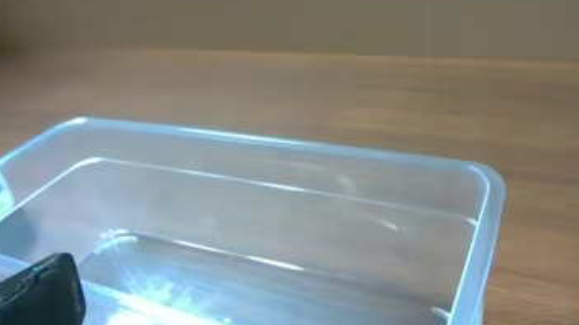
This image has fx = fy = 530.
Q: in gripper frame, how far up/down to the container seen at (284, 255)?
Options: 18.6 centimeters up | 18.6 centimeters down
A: 18.6 centimeters down
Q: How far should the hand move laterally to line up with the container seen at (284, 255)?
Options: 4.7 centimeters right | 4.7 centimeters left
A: 4.7 centimeters left
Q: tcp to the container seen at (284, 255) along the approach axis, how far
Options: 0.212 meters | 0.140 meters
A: 0.212 meters
